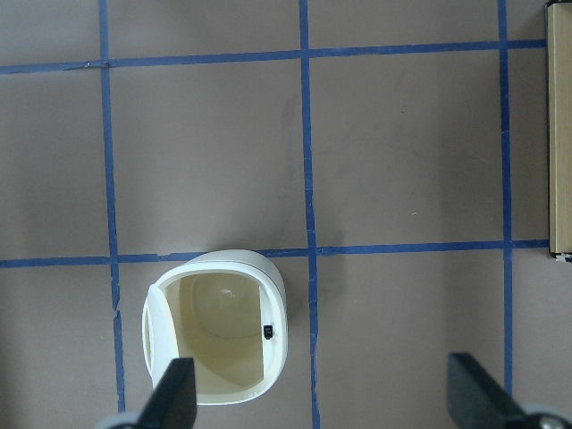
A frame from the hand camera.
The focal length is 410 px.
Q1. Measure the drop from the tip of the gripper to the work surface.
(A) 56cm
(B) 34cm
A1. (B) 34cm

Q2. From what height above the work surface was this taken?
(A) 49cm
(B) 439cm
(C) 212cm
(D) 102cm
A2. (A) 49cm

